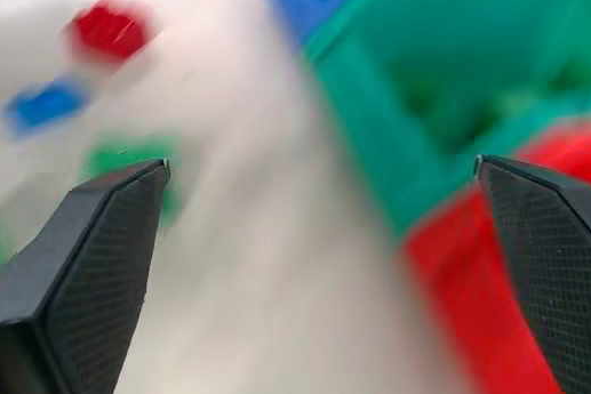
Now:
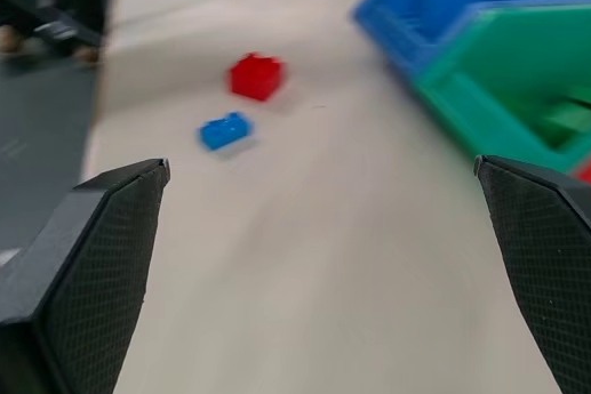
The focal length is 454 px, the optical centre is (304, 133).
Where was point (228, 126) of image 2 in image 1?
[39, 106]
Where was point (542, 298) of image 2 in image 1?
on the gripper
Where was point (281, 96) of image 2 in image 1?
[137, 61]
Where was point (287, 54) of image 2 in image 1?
[159, 2]
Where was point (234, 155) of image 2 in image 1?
[45, 147]
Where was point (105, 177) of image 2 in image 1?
on the gripper
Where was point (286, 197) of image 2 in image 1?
hidden
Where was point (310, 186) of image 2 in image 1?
hidden
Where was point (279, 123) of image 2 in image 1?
[122, 100]
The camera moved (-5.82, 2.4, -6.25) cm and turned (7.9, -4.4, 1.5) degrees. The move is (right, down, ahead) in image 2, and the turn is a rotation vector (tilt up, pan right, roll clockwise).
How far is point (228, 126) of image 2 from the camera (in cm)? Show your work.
Match in image 1: (39, 106)
Lens distortion: small
Corrected for the turn = (39, 106) rotated by (-7.9, 4.4, -1.5) degrees = (84, 175)
Shift in x = 84 - 228 = -144 px
Pixels from centre = 84 - 304 = -220 px
Depth = (focal length * move right - pixels from centre * move ahead) / shift = (454 * (-5.82) - (-220) * (-6.25)) / (-144) = (-2642.28 - 1375) / (-144) = -4017.28 / (-144) = 27.9 cm
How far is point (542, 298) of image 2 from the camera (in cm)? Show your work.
Match in image 1: it moves with the camera, so can't triangulate
Depth ~ 7.7 cm
